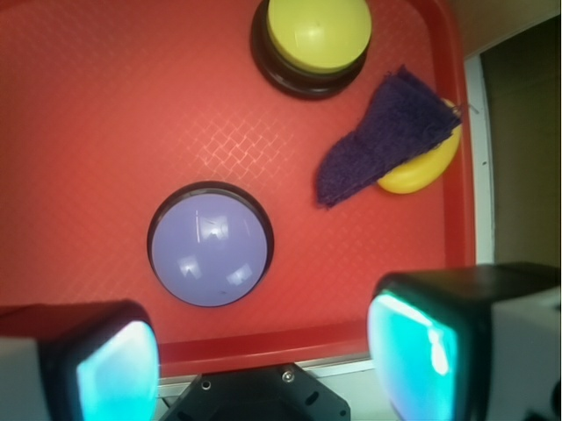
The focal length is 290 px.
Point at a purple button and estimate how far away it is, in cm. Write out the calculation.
Position in the image: (209, 250)
Opposite edges: (165, 288), (254, 199)
Apparent span = √((254 - 165)² + (288 - 199)²) = 126 px
Actual span ≈ 8.0 cm
Depth = focal length × actual span / apparent span = 290 × 8.0 / 126 = 18.4 cm
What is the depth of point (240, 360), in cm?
20.6
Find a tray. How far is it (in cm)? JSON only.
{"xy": [89, 132], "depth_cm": 19.5}
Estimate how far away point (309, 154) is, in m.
0.219
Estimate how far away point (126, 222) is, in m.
0.202
